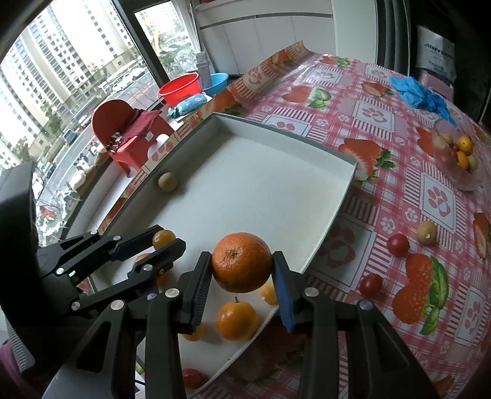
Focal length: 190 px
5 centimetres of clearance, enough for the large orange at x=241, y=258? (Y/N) Y
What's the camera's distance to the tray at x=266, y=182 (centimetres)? about 21.5 centimetres
